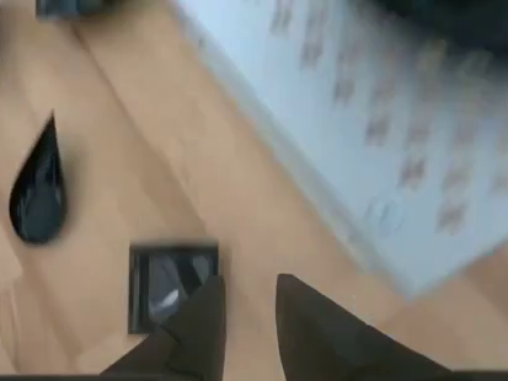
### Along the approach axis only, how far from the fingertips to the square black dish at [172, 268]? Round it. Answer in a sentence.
Looking down the gripper's axis, the fingertips are behind the square black dish at [172, 268] by 15 centimetres.

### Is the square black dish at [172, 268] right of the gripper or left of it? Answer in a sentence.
In the photo, the square black dish at [172, 268] is found to the left of the gripper.

